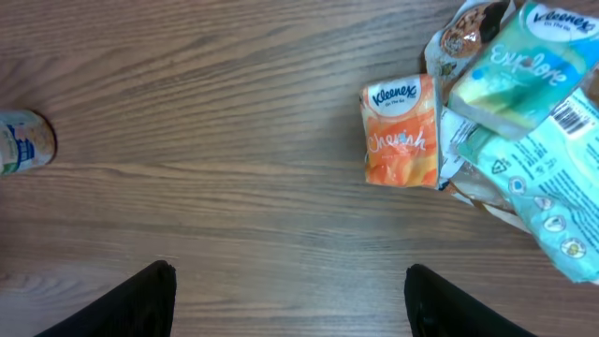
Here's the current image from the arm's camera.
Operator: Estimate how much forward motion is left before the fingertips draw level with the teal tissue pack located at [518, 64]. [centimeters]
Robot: 11.1 cm
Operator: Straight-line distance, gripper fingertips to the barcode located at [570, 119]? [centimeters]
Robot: 19.7 cm
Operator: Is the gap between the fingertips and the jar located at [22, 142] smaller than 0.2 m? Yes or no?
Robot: no
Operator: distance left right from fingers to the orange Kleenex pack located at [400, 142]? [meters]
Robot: right: 0.071 m
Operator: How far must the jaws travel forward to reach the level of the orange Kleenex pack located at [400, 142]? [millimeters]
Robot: 127 mm
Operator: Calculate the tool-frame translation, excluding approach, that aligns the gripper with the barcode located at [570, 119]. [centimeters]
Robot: right: 16.4 cm, up: 2.2 cm
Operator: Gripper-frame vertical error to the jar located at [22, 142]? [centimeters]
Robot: down: 3.6 cm
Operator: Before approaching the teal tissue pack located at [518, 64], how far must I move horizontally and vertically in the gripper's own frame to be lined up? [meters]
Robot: right: 0.126 m, up: 0.053 m
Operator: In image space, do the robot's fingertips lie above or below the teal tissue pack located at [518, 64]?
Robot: below
